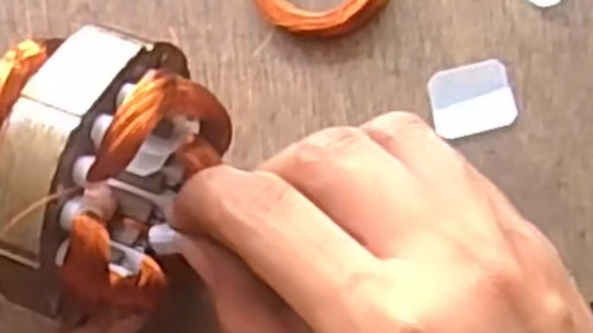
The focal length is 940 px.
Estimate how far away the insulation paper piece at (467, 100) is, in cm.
28.4
